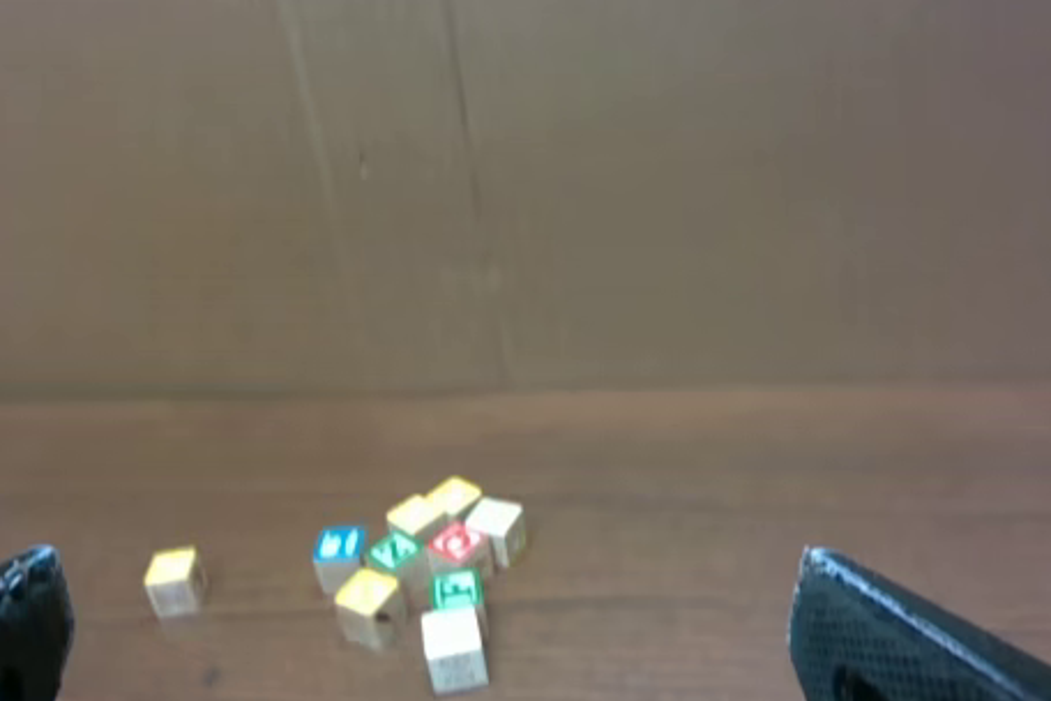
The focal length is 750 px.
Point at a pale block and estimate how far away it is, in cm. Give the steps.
Position in the image: (450, 626)
Edges: (425, 655), (481, 645)
Apparent size = √((481 − 425)² + (655 − 645)²) = 57 px
Real size ≈ 3.1 cm
Distance = focal length × real size ÷ apparent size = 750 × 3.1 ÷ 57 = 40.8 cm
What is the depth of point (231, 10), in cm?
64.6
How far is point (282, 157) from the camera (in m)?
0.690
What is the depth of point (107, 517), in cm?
64.0
